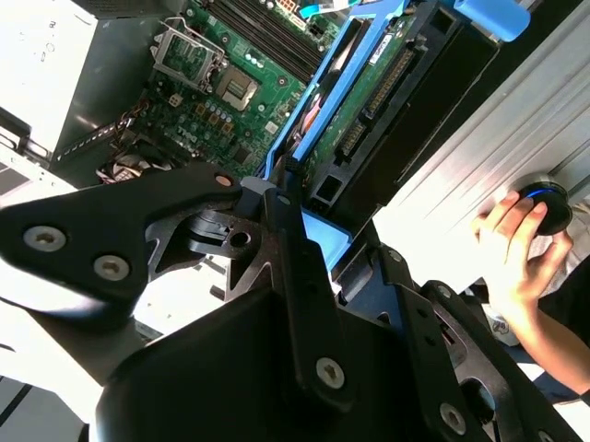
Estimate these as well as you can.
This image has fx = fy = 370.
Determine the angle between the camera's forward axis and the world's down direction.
About 31 deg

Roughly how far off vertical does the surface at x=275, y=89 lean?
About 88 deg

